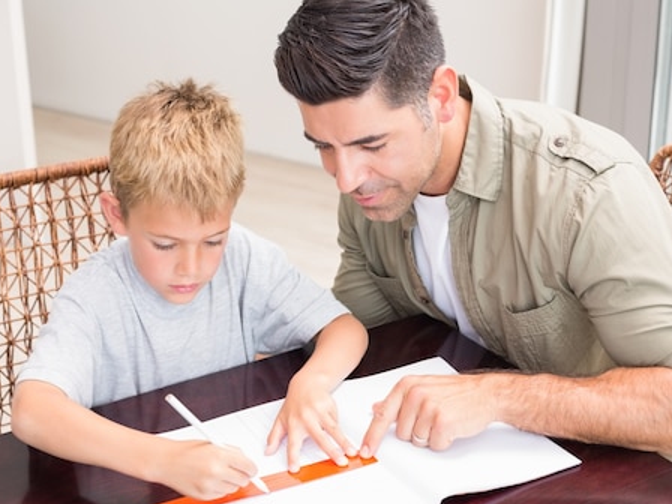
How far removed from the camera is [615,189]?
5.09ft

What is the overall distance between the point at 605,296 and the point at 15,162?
2.51 m

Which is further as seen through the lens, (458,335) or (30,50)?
(30,50)

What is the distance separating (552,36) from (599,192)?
1.76 metres

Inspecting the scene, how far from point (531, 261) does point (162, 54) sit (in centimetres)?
297

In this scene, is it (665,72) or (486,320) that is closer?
(486,320)

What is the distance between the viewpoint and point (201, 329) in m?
1.67

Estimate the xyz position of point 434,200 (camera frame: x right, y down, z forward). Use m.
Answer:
(0.13, -0.07, 1.72)

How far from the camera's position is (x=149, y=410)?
1.47 meters

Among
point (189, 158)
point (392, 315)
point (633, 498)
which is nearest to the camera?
point (633, 498)

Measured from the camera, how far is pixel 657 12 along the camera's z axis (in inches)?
121

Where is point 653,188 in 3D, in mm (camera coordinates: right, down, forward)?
(402, -81, 1627)

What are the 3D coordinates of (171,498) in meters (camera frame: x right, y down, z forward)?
(-0.16, 0.25, 1.30)

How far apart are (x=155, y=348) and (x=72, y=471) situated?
0.99 feet

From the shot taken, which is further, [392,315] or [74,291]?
[392,315]

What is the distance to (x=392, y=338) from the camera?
5.47 feet

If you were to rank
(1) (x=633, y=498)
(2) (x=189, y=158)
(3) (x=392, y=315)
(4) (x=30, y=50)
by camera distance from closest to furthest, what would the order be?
(1) (x=633, y=498), (2) (x=189, y=158), (3) (x=392, y=315), (4) (x=30, y=50)

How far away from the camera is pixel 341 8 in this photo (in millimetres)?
1534

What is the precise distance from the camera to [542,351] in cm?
167

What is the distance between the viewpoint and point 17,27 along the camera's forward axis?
11.6 ft

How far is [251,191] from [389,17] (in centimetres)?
246

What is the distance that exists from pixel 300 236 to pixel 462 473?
7.74ft

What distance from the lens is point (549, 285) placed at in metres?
1.62
